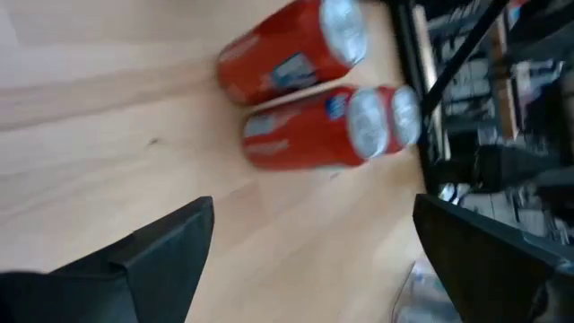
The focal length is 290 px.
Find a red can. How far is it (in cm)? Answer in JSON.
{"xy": [350, 125], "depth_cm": 20.0}
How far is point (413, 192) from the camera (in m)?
0.560
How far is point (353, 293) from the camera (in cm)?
39.9
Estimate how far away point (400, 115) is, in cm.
25.1
